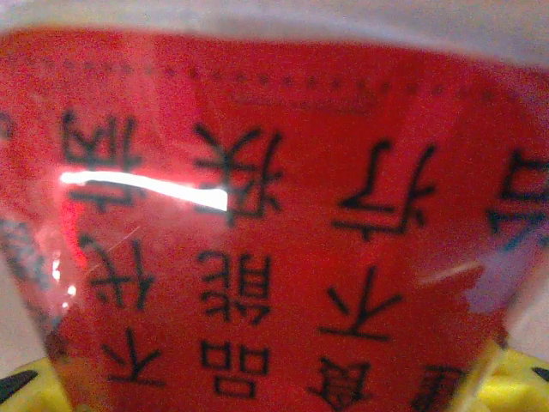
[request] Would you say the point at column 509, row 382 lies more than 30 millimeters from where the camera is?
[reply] yes
